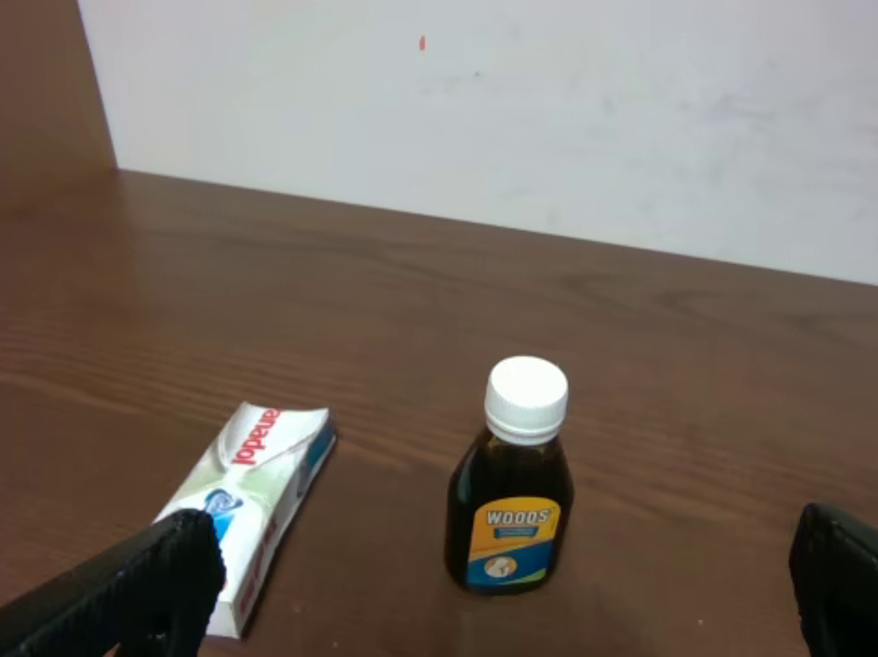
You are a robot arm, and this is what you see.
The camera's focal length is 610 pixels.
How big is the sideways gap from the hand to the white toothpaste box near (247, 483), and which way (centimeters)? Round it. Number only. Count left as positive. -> 11
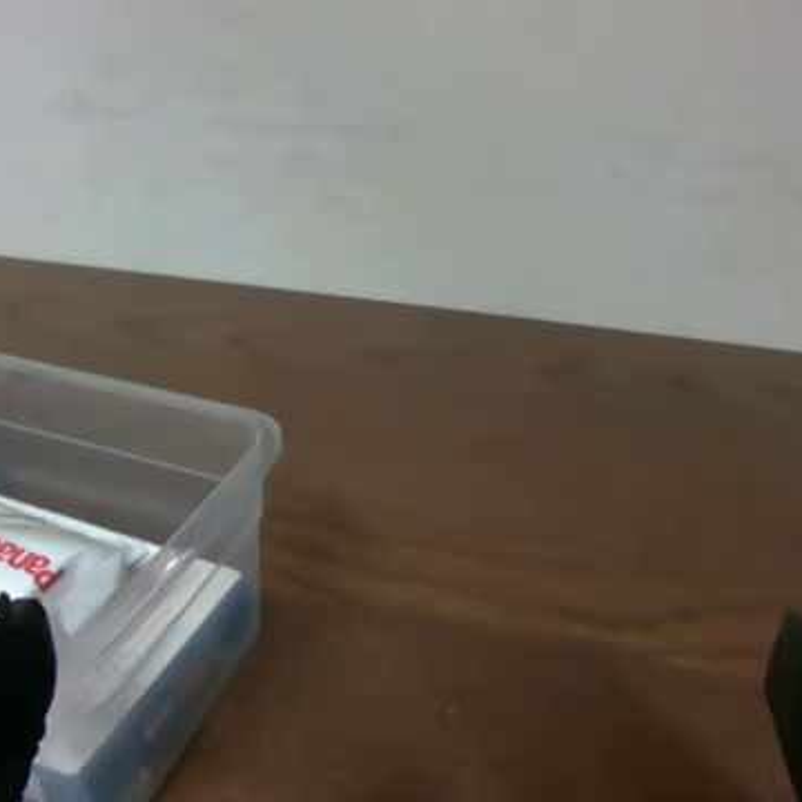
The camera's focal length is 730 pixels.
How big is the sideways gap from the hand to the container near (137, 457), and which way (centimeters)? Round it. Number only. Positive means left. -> 12
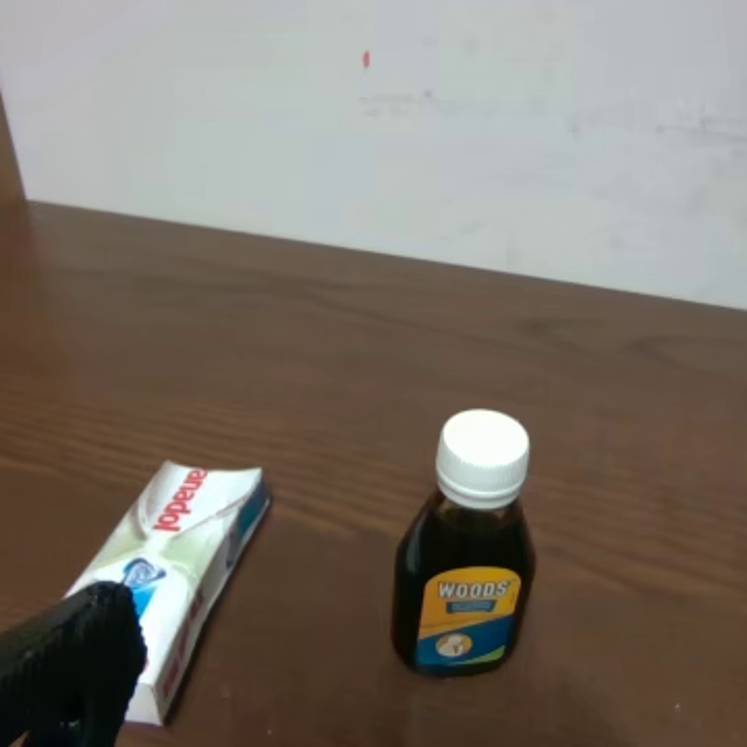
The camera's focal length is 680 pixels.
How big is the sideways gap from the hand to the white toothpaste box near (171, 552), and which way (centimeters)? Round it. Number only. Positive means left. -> 11
